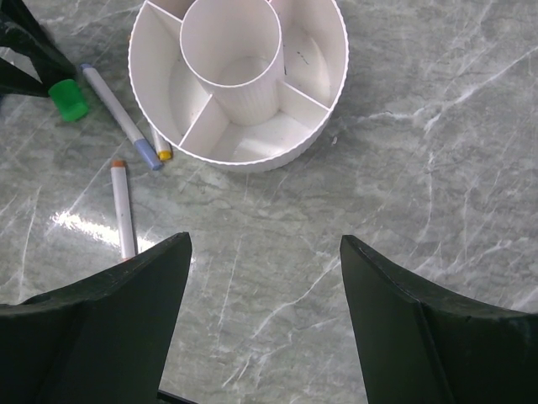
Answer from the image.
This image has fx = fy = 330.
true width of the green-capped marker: 2.5 centimetres
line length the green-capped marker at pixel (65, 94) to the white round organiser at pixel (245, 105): 19.6 centimetres
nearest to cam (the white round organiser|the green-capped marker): the white round organiser
